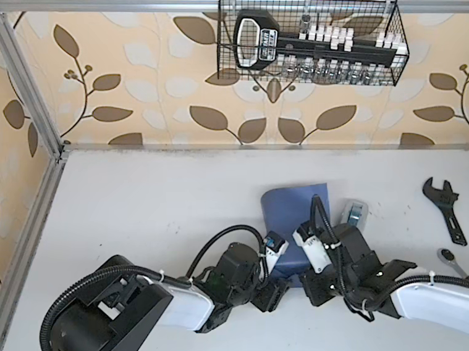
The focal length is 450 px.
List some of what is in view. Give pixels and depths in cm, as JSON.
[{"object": "black socket set rail", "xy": [259, 41], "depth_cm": 85.1}, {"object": "black adjustable wrench", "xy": [445, 197], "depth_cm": 110.7}, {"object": "red handled ratchet wrench", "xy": [443, 253], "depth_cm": 100.4}]
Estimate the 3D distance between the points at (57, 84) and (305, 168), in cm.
66.6
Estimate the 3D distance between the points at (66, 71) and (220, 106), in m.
0.380
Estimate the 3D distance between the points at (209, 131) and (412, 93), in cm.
52.7
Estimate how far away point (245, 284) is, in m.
0.790
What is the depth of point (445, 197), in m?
1.107
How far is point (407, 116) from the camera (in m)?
1.187
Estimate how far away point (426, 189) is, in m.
1.127
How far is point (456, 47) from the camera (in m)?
1.029
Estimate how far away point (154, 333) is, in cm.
54.0
